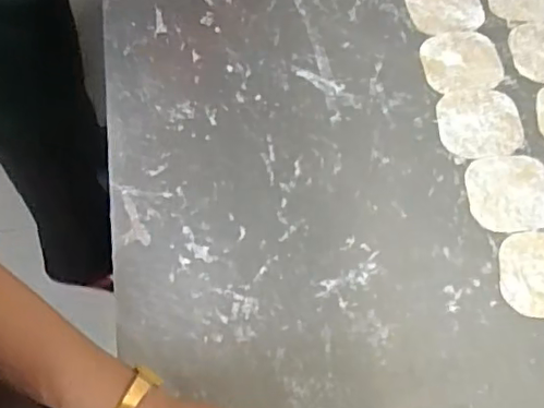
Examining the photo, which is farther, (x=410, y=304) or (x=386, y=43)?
(x=386, y=43)

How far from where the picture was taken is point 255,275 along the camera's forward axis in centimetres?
53.6

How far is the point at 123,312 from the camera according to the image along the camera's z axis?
0.513 m

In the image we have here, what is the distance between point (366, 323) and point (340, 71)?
25.7 cm

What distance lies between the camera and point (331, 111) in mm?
613

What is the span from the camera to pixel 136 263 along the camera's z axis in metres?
0.536

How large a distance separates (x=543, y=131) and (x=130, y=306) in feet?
1.376

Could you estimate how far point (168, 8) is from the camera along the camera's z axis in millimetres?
663

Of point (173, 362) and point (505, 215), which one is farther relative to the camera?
point (505, 215)

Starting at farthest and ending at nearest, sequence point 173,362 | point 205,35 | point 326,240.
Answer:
point 205,35
point 326,240
point 173,362

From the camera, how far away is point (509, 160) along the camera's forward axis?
601 millimetres

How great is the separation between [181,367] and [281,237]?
0.138 metres

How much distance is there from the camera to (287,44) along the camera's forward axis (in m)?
0.644

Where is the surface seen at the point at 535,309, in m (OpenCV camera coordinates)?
(0.221, 0.088, 0.539)

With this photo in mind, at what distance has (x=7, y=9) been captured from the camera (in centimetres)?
73.4

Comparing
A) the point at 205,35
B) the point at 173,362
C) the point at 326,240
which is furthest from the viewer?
the point at 205,35

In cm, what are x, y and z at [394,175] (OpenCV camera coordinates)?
(11.3, -2.7, 58.6)

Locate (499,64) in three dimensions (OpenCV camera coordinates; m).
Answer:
(0.235, -0.143, 0.651)

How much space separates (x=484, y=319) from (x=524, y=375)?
0.170 ft

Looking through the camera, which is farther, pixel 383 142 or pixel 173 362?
pixel 383 142

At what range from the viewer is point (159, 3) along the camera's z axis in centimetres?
66.5

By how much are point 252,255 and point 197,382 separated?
0.114 m

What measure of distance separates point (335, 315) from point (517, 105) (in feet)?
0.947
